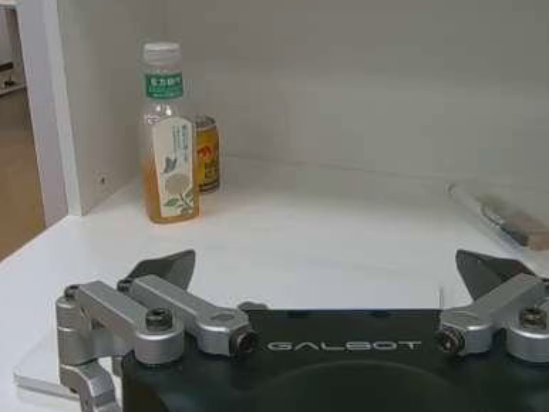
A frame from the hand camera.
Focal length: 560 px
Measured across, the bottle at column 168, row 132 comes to 5.5 cm.
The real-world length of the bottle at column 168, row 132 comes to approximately 20.3 cm.
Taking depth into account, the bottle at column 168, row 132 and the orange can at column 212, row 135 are 10.2 cm apart.
